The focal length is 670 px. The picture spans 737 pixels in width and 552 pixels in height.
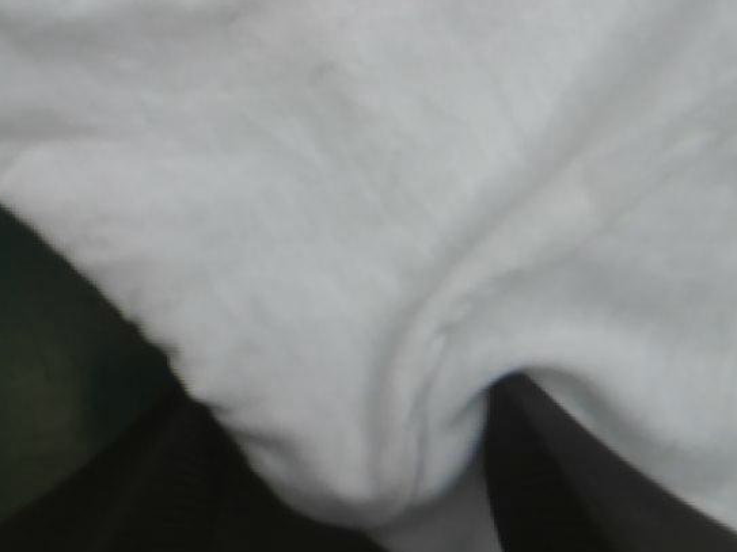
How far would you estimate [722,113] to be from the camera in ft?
0.395

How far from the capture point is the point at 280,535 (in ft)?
0.404

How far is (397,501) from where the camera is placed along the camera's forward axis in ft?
0.400

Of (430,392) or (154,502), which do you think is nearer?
(154,502)

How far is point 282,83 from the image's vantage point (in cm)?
11.5

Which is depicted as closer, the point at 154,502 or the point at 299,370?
the point at 154,502

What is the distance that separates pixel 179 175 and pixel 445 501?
0.077 metres

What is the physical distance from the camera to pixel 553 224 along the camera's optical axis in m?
0.121

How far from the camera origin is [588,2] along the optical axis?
114 mm

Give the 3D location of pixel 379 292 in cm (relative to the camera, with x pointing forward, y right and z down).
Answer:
(12.0, 0.2, 0.3)

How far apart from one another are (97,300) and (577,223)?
0.280 ft

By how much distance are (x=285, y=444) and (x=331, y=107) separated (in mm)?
60

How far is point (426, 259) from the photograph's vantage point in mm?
120

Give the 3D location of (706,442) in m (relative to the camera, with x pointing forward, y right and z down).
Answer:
(0.124, 0.060, 0.030)

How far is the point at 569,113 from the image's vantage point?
0.117 m

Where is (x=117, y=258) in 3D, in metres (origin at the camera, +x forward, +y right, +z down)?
(0.114, -0.043, -0.003)

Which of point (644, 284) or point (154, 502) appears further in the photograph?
point (644, 284)

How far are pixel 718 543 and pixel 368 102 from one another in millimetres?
81

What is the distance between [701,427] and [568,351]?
27mm

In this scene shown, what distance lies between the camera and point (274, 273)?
0.386 feet

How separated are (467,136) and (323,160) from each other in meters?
0.026
